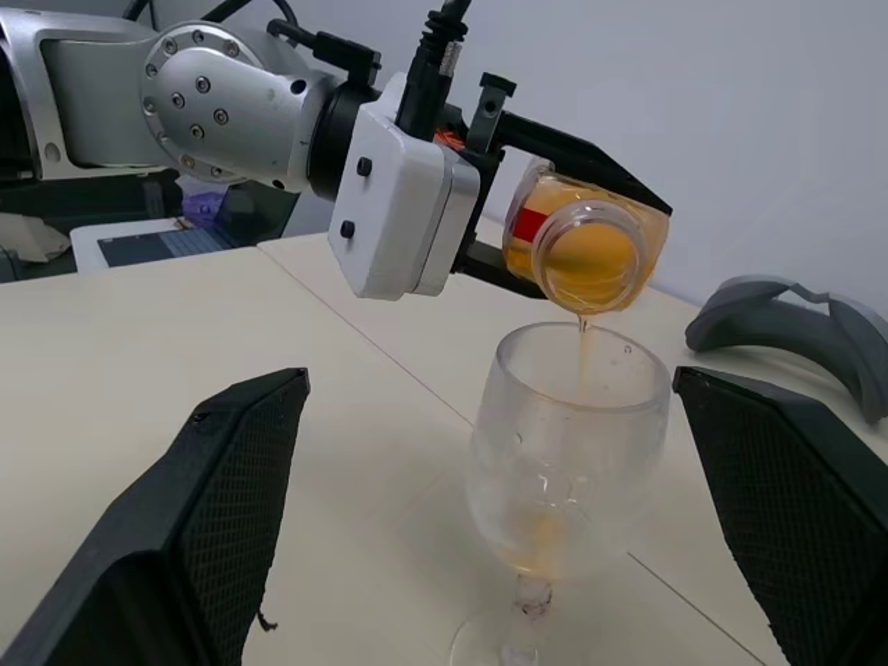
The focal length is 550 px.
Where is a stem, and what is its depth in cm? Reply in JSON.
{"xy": [532, 602], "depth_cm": 22.3}
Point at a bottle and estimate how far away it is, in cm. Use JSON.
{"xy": [577, 239], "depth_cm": 18.3}
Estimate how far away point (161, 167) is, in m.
0.220
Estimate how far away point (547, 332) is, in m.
0.217
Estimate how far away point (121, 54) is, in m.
0.195
